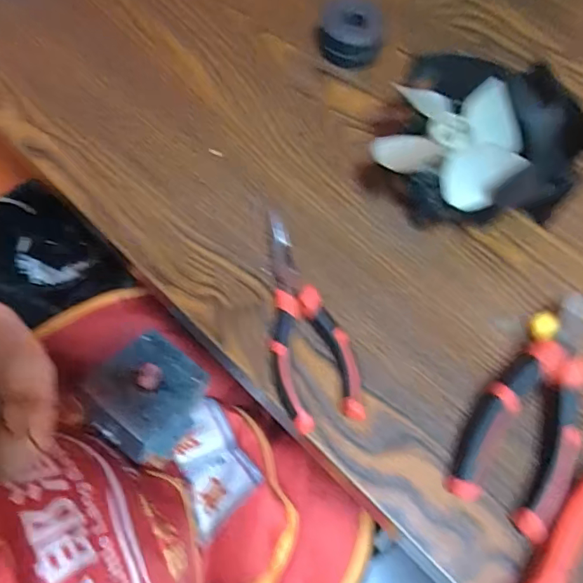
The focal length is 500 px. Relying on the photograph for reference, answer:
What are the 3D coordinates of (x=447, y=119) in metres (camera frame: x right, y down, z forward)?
(0.106, -0.117, 0.340)

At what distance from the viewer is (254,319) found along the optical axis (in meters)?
0.355

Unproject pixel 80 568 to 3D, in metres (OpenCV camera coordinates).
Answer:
(-0.130, 0.171, 0.308)

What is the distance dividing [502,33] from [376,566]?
904 mm

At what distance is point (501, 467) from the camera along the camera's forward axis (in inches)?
12.25

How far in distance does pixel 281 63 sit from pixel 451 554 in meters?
0.396

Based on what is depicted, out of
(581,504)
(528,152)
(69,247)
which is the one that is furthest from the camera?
(69,247)

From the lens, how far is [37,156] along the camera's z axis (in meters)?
0.403

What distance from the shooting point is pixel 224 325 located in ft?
1.161

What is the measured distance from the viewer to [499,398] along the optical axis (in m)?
0.315

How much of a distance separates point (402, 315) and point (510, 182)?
11.3 centimetres

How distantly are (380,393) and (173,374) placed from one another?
0.219 metres

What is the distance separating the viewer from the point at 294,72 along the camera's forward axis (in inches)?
17.27

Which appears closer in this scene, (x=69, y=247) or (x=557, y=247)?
(x=557, y=247)

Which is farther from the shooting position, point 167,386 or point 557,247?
point 167,386

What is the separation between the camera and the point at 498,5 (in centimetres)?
46.4

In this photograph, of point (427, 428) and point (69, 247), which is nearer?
point (427, 428)

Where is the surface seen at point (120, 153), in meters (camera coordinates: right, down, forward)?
(-0.144, -0.116, 0.415)

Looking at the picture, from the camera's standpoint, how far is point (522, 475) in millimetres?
313

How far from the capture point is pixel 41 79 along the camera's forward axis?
44.6cm

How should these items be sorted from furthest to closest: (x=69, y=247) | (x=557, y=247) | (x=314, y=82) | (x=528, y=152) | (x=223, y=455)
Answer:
(x=69, y=247)
(x=223, y=455)
(x=314, y=82)
(x=557, y=247)
(x=528, y=152)

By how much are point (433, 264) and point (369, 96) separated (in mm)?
162

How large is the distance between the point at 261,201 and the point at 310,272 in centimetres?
7.3
